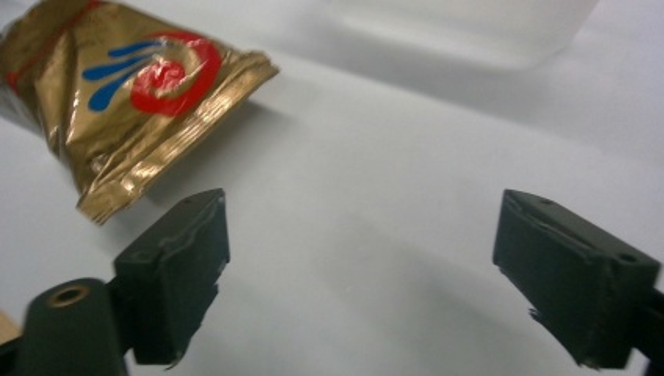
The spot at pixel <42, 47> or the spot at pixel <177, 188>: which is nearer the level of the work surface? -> the spot at pixel <177, 188>
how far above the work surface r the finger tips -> 32mm
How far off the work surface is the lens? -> 134mm
